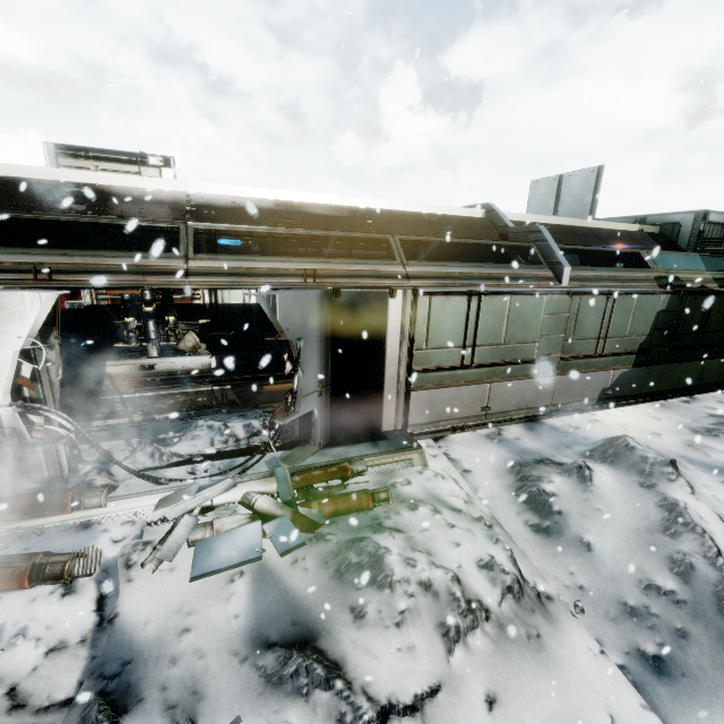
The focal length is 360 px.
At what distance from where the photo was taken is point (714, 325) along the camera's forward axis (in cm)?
952

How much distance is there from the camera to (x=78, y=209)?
6.07 metres

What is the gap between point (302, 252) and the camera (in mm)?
14328

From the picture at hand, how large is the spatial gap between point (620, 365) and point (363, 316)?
6684 mm

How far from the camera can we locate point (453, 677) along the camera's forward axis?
10.7ft

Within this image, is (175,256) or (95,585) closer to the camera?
(95,585)

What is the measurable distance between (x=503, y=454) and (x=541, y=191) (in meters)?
14.7

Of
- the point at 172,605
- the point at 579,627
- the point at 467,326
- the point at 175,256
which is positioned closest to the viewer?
the point at 172,605

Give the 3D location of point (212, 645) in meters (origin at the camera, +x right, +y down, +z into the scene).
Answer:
(-1.42, 2.69, 3.44)

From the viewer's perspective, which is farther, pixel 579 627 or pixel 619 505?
pixel 619 505

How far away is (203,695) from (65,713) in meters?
1.14

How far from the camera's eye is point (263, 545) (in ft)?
15.0

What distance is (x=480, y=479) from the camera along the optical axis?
6.23 metres

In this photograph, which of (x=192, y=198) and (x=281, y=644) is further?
(x=192, y=198)

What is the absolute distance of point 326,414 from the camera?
20.4 ft

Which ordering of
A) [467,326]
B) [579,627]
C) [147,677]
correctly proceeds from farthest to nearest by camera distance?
[467,326]
[579,627]
[147,677]

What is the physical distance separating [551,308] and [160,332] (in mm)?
11135

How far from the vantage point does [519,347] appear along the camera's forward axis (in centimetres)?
736

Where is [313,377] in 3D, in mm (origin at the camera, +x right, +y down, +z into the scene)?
(-756, 240, 5695)

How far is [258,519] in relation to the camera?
183 inches

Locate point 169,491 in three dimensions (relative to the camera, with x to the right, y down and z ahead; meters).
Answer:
(-2.67, 1.79, 5.01)

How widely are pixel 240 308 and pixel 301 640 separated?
37.9 ft

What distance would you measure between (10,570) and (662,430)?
11.1 m
